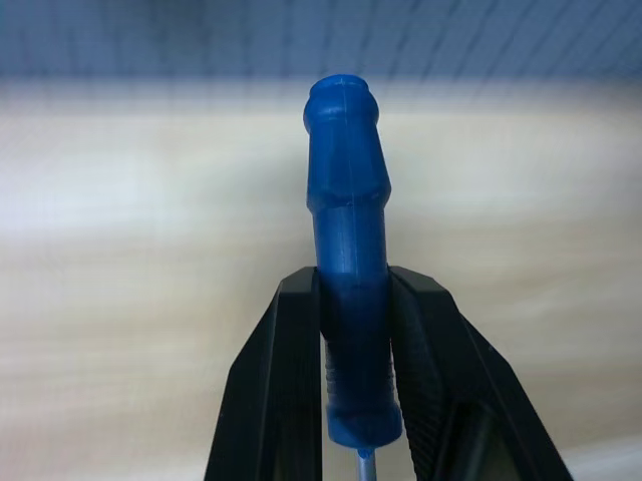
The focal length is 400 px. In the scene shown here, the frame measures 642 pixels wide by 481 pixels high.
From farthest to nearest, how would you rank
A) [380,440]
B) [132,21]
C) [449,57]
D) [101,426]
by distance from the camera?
1. [449,57]
2. [132,21]
3. [101,426]
4. [380,440]

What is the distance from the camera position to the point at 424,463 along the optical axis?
68 mm

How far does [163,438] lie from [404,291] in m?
0.159

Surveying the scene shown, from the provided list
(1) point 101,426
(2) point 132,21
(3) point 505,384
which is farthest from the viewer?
(2) point 132,21

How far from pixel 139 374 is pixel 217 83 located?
0.584ft

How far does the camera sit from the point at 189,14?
0.691ft

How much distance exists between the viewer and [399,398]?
0.082 meters

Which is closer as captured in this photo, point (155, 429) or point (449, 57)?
point (155, 429)

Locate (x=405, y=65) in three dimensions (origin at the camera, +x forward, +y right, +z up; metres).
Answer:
(0.247, 0.053, 0.112)

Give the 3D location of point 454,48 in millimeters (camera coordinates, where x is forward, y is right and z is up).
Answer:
(238, 81, 118)

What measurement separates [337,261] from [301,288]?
0.012 meters

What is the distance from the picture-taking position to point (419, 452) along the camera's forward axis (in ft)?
0.230

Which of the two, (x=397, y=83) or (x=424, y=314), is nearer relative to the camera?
(x=424, y=314)

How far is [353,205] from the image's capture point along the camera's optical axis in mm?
89

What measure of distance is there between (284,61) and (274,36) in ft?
0.056

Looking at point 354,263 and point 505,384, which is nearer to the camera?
point 505,384

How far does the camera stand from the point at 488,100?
10.86 inches

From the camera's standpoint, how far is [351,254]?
0.088m

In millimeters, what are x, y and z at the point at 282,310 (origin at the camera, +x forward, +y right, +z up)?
(75, -7, -13)

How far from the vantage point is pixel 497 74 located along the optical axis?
10.10 inches

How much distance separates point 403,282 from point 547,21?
22.7 centimetres

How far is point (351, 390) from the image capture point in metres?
0.089

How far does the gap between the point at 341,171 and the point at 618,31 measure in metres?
0.259
